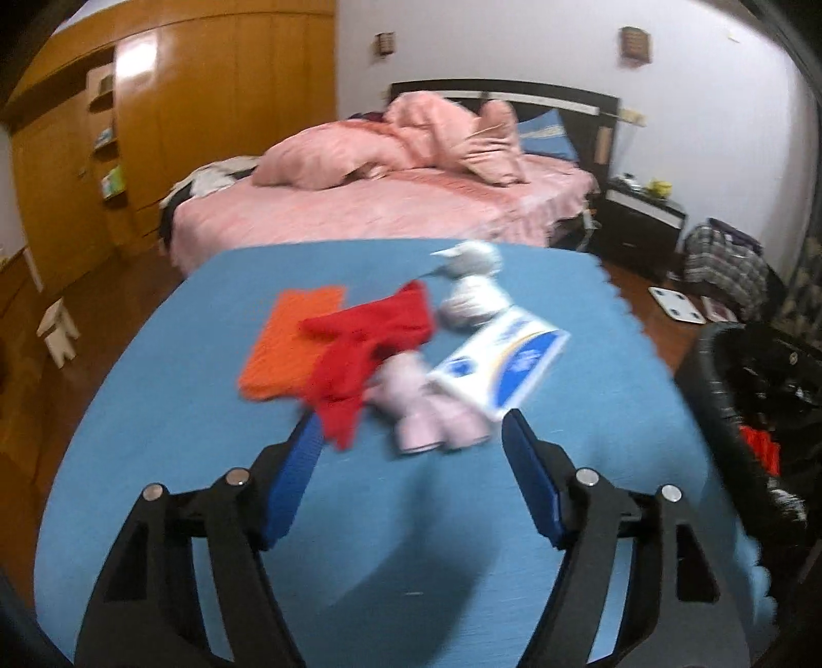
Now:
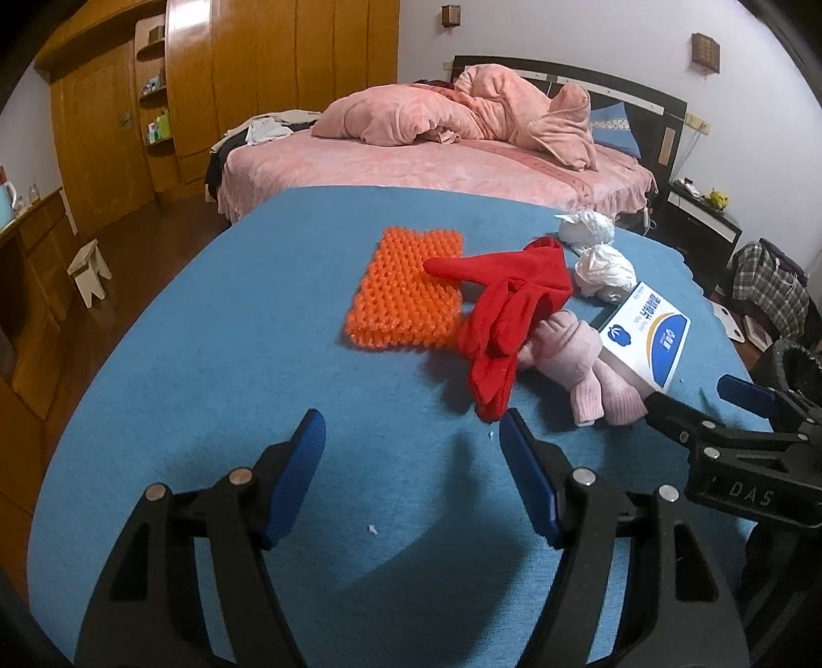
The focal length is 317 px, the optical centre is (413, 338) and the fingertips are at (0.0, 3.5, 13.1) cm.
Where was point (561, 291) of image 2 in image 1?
[416, 331]
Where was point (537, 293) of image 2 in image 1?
[378, 339]
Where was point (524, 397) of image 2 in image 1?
[376, 430]
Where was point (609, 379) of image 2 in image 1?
[440, 408]
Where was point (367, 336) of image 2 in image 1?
[253, 391]
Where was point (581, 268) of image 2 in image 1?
[448, 303]
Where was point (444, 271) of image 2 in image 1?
[316, 328]
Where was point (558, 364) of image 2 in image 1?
[388, 401]
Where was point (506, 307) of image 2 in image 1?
[343, 358]
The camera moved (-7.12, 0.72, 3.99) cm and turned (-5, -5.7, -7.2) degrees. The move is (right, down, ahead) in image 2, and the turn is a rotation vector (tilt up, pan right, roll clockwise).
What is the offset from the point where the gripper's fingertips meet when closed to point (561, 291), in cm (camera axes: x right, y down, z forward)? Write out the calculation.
In image 1: (416, 331)
Lens distortion: too large to triangulate
Depth by eye ≈ 18.9 cm
Right of the camera ≈ 9.7 cm
Down from the camera ≈ -3.0 cm
From the fingertips = (right, down, depth) - fingertips = (9.7, -3.0, 18.9) - (0.0, 3.5, 13.1) = (9.7, -6.5, 5.8) cm
Between the fingers? no
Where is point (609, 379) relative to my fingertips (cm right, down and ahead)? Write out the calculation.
In image 1: (440, 408)
Lens distortion: too large to triangulate
Depth by eye ≈ 13.8 cm
Right of the camera ≈ 10.0 cm
Down from the camera ≈ 2.1 cm
From the fingertips = (right, down, depth) - fingertips = (10.0, 2.1, 13.8) - (0.0, 3.5, 13.1) = (10.0, -1.4, 0.7) cm
Between the fingers? no
